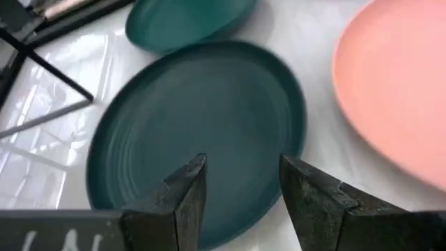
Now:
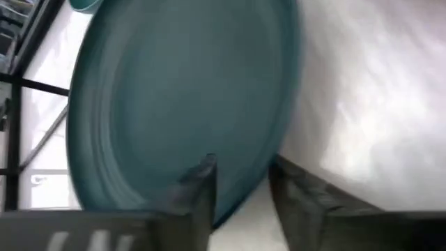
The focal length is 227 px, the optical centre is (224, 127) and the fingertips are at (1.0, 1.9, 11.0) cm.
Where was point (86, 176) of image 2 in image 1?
[101, 182]
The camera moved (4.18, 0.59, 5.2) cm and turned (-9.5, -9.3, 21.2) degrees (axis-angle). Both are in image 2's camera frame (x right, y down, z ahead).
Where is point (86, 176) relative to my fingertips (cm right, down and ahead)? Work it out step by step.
Same point in image 1: (101, 182)
Lens distortion: small
Corrected for the turn = (101, 182) rotated by (9.5, 9.3, -21.2) degrees = (166, 172)
Shift in x = 166 - 86 = 80 px
Pixels from centre = 166 - 224 = -58 px
Depth = (focal length * move right - pixels from centre * move ahead) / shift = (227 * 4.18 - (-58) * 5.2) / 80 = (948.86 - (-301.6)) / 80 = 1250.46 / 80 = 15.6 cm
Right of the camera ≈ -9.7 cm
Down from the camera ≈ 3.4 cm
From the fingertips = (right, down, depth) - fingertips = (-9.7, 3.4, 15.6) - (1.0, 1.9, 11.0) = (-10.7, 1.5, 4.6) cm
Is that point where the fingertips would close? no
